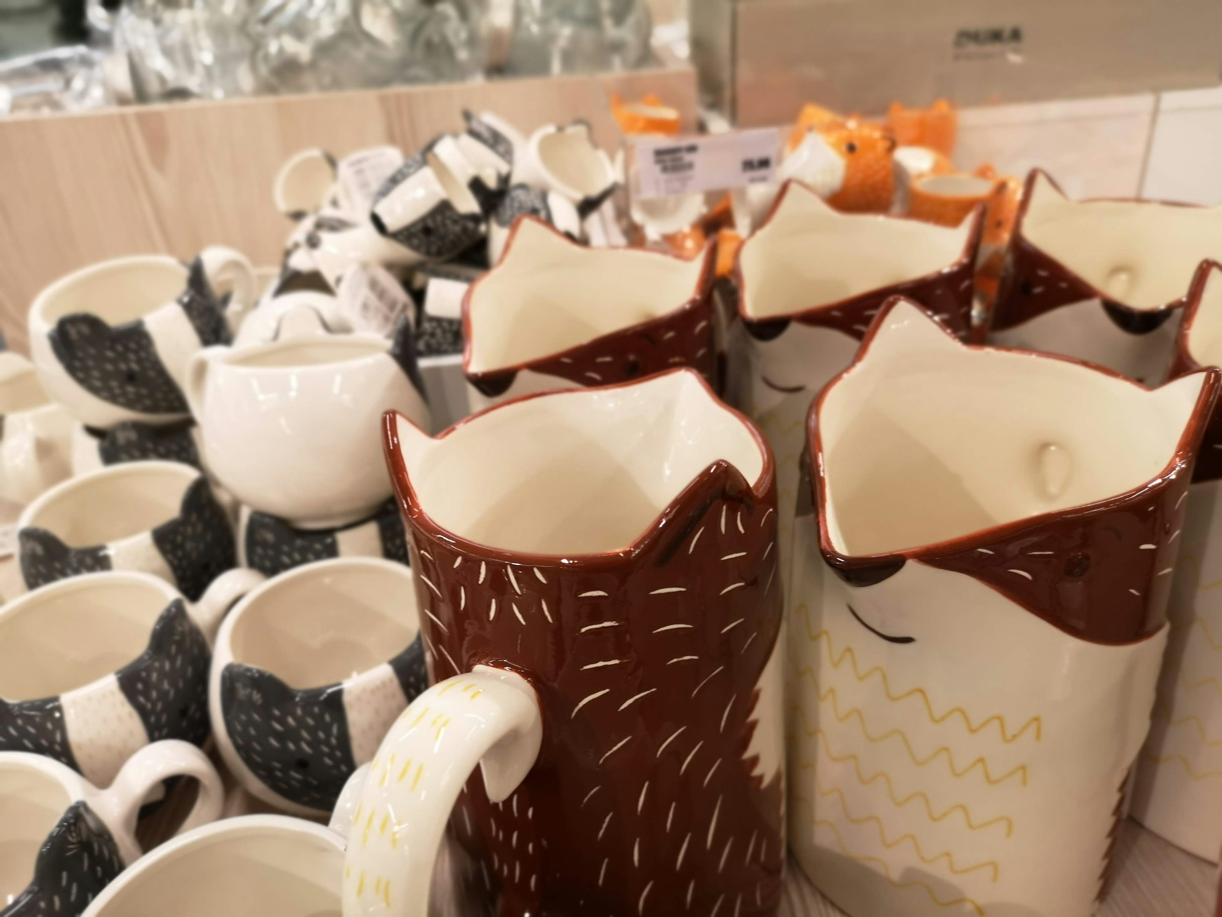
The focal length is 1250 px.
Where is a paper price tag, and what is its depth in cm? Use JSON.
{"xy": [705, 161], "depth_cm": 65.5}
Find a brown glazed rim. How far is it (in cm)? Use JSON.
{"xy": [570, 561], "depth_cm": 33.1}
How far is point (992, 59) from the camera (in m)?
0.906
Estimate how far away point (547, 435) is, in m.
0.419
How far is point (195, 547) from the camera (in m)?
0.583
